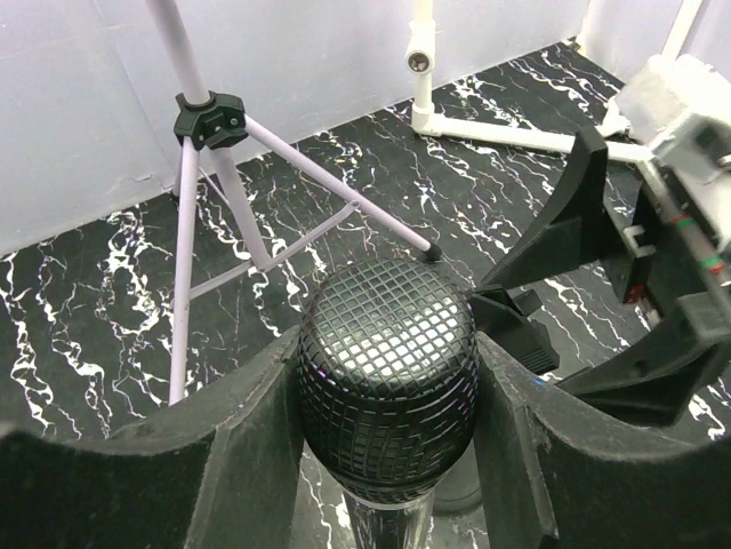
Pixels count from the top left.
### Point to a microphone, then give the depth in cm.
(387, 360), 10.5 centimetres

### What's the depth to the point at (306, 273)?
63.7 centimetres.

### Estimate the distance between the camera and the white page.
White page not visible.

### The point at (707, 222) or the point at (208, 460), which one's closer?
The point at (208, 460).

